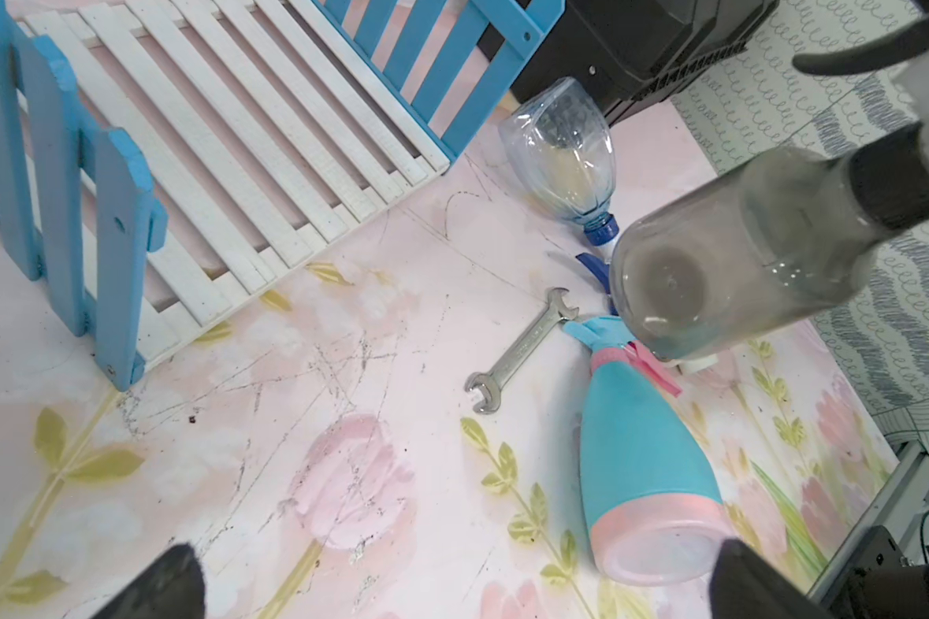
* **the bottle at [558, 143] offset from gripper (L/R):** right: 3 in
* **Euclidean distance to the wrench at [490, 383] from fingertips:** 11 in
* **axial distance tip to the bottle at [558, 143]:** 16 in
